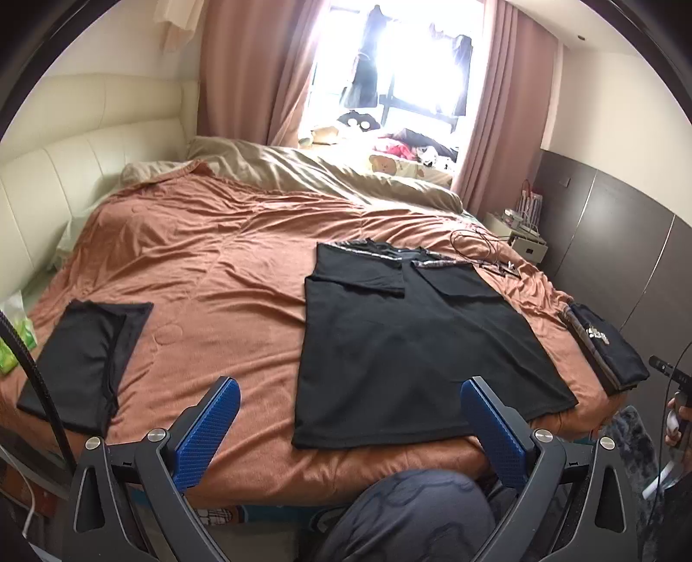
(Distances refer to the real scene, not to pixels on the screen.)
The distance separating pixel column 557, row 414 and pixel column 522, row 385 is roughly 108 mm.
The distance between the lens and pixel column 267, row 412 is 327 mm.
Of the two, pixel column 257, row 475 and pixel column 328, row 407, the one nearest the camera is pixel column 257, row 475.
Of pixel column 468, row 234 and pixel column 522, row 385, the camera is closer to pixel column 522, row 385.
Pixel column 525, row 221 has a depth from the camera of 1591 mm.
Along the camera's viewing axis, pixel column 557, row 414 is 374 mm out.
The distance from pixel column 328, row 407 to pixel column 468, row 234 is 947 mm.
